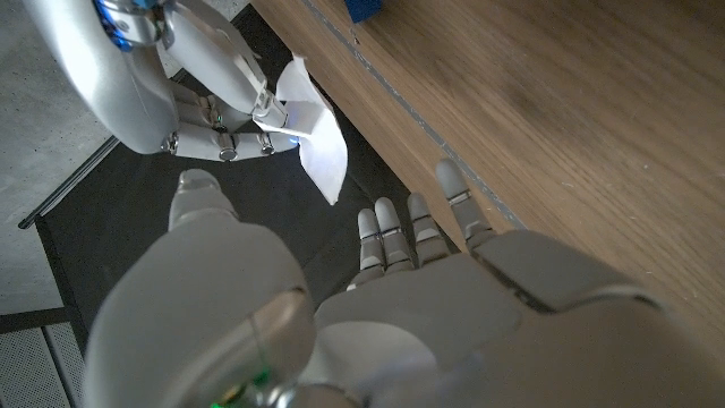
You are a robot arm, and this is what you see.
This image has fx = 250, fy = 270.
Estimate how far from the lens the spot at pixel (x=279, y=172) is. (Unit: mm)
Answer:
Somewhere near 648mm.
For this image, is the camera closer to the spot at pixel (x=418, y=156) or not, when compared with the spot at pixel (x=610, y=127)?
Answer:
no
Tell me if the spot at pixel (x=60, y=283) is beyond 400mm from the camera.
Answer:
yes
